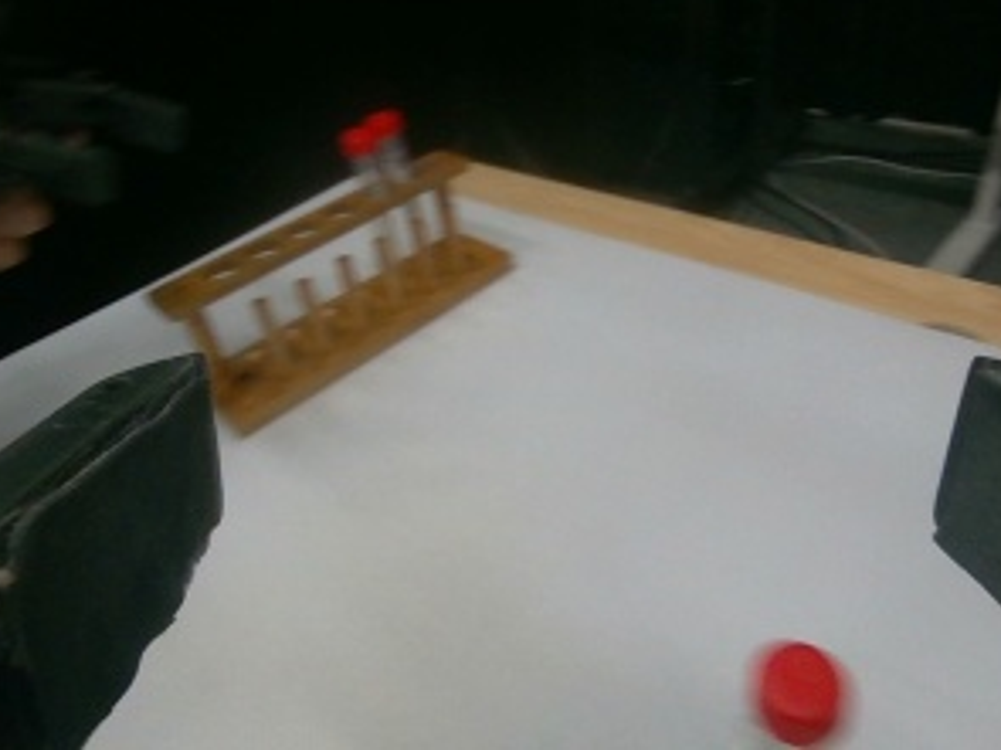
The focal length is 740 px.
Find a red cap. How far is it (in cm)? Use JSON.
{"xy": [799, 673], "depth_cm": 16.8}
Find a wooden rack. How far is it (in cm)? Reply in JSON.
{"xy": [436, 266], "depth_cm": 55.4}
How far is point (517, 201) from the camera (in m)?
0.712
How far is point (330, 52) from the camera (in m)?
1.319
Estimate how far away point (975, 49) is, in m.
1.859
